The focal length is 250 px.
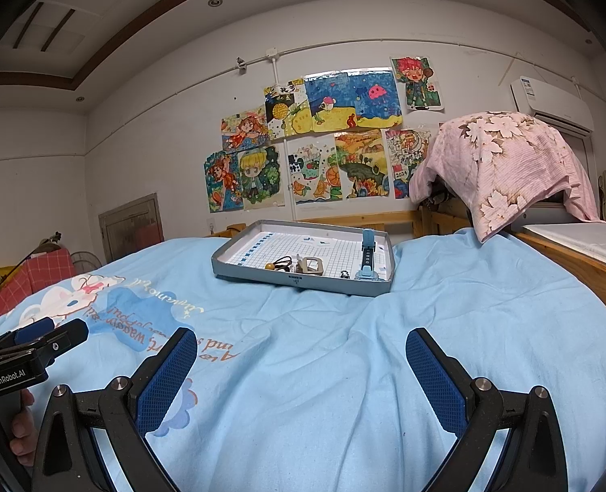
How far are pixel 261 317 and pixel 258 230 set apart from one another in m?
0.348

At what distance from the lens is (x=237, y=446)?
0.405 feet

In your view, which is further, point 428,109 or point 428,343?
point 428,109

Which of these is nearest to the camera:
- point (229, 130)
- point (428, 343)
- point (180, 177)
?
point (428, 343)

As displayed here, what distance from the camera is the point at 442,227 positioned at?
986mm

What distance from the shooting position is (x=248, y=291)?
17.42 inches

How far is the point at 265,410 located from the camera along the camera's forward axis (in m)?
0.164

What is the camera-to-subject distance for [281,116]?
1272mm

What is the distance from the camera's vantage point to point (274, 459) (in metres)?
0.113

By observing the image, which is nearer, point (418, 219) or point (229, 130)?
point (418, 219)

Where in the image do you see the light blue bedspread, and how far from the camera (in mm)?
(338,371), 202 mm

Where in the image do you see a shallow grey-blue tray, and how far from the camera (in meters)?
(253, 274), 0.453 meters

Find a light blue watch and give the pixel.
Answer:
(366, 257)

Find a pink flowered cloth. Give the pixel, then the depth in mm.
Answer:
[499,165], 416 mm

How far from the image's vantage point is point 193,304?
0.408 m

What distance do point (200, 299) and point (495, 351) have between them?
0.452 metres

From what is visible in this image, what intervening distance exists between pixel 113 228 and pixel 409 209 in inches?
91.96

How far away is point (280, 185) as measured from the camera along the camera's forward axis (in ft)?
4.455

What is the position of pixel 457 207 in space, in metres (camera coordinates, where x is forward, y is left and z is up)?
(0.799, -0.579, 0.154)

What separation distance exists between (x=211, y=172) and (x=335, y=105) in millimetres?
842

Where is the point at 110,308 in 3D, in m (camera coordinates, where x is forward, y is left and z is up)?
(0.328, 0.334, -0.103)
